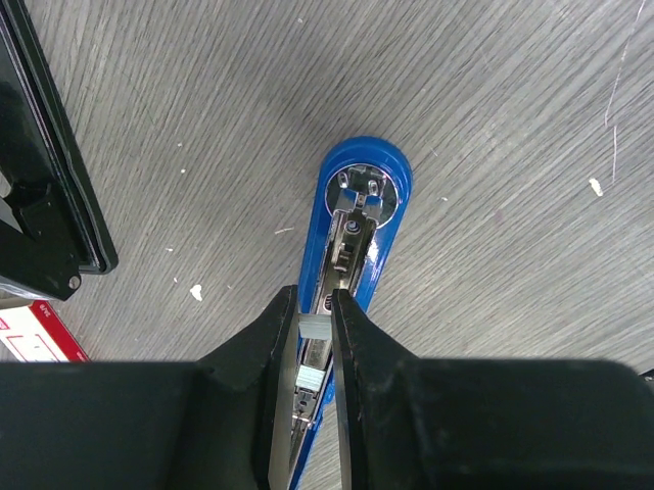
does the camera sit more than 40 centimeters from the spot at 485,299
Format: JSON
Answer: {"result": false}
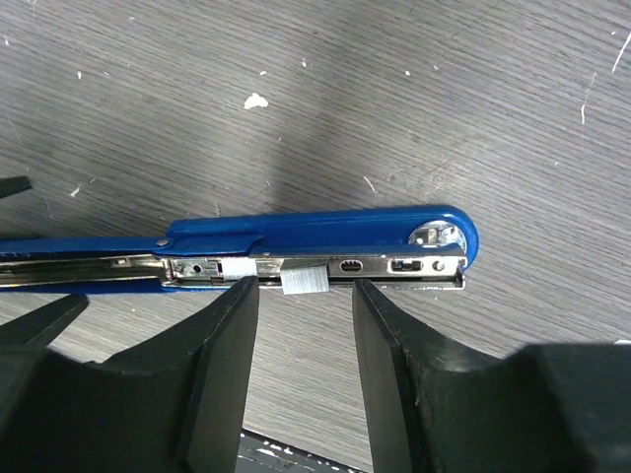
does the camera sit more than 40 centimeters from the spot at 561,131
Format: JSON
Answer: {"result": false}
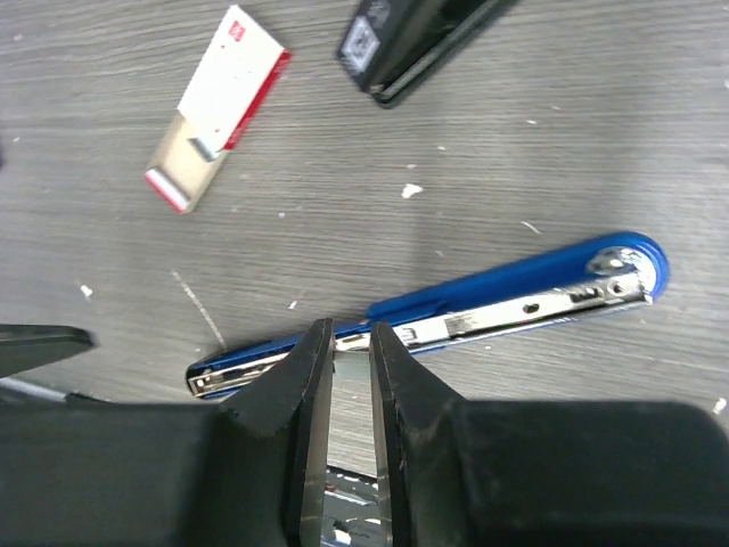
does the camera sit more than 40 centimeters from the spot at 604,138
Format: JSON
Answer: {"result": false}
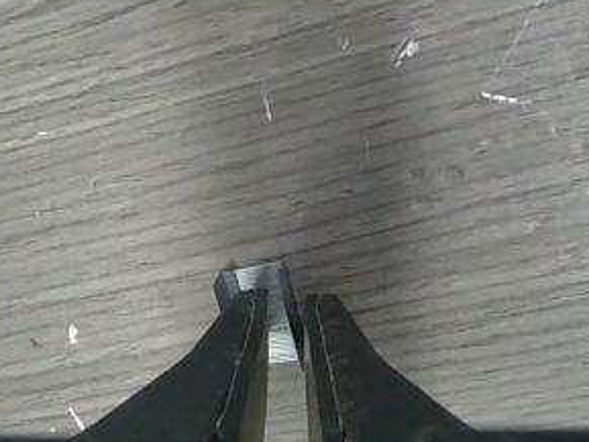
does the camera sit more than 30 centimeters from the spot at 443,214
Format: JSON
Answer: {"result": false}
